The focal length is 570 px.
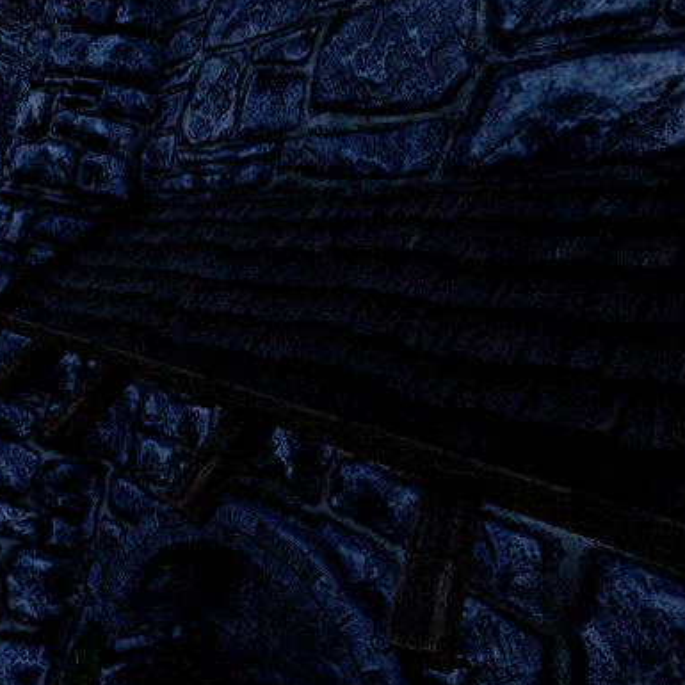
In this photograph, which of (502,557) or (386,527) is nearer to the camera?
(502,557)

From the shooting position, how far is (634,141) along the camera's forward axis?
2.76m

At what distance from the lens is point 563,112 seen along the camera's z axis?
9.79 ft

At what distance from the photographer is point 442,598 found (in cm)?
167

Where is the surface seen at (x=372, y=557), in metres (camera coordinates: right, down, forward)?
(0.16, 1.21, 3.18)

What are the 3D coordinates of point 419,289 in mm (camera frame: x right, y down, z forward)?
(330, -234, 2618)

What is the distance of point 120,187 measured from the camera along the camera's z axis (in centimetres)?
525

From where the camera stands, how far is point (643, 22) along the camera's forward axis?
9.30 ft

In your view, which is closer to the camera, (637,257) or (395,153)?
(637,257)

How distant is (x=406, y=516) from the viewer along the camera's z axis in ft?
10.2

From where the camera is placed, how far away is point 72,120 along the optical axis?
5465mm

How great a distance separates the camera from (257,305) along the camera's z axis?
3.09 m

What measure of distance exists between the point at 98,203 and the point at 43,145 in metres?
0.93

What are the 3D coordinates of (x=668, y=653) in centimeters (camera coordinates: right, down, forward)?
(127, 123, 233)

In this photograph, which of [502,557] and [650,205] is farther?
[502,557]

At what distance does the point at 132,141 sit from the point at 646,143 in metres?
4.39

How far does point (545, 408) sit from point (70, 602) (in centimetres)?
494

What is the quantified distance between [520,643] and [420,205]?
218 cm

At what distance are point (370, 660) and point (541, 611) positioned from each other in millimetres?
954

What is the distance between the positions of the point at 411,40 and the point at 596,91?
1.27m

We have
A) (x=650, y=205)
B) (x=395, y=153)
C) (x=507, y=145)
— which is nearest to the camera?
(x=650, y=205)

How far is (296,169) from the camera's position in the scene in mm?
4082

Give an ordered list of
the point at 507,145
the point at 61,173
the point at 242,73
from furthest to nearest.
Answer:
the point at 61,173, the point at 242,73, the point at 507,145
